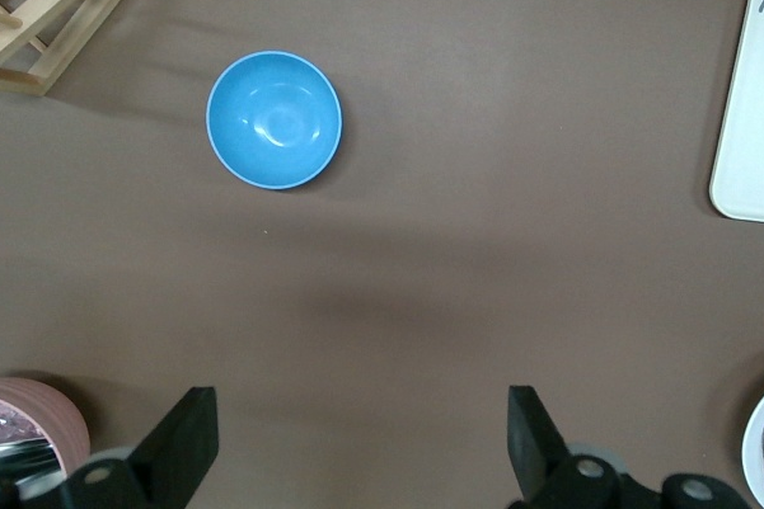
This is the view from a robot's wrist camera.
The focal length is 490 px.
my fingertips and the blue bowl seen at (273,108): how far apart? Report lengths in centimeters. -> 41.1
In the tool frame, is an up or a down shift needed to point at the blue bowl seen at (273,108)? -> up
